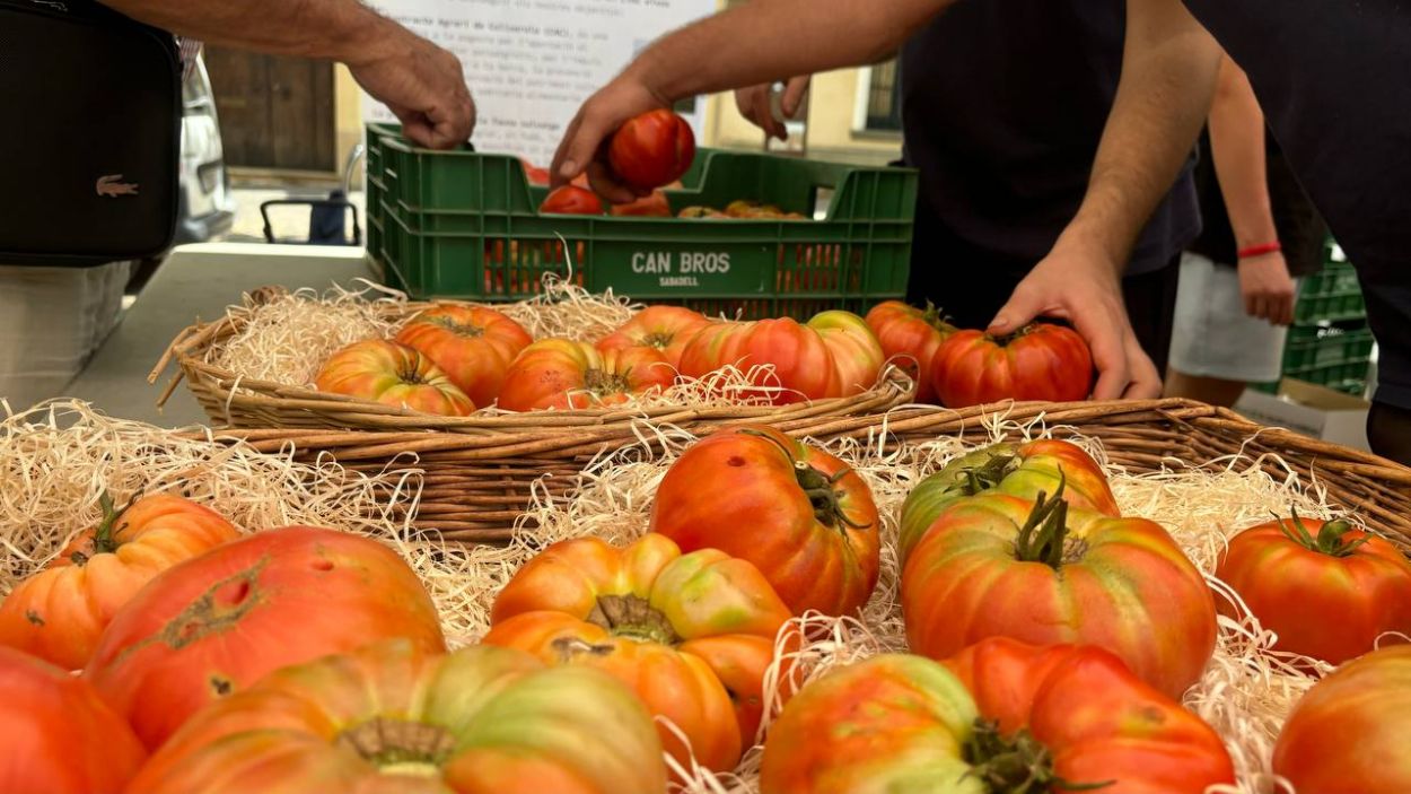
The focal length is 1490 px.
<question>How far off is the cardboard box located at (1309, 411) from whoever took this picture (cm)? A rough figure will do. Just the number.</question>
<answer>238</answer>
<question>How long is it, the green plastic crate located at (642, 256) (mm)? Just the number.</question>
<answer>547</answer>
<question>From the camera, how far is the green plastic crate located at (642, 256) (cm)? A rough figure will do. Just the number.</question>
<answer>151</answer>
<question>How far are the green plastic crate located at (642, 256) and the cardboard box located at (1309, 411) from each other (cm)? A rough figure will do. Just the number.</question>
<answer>136</answer>
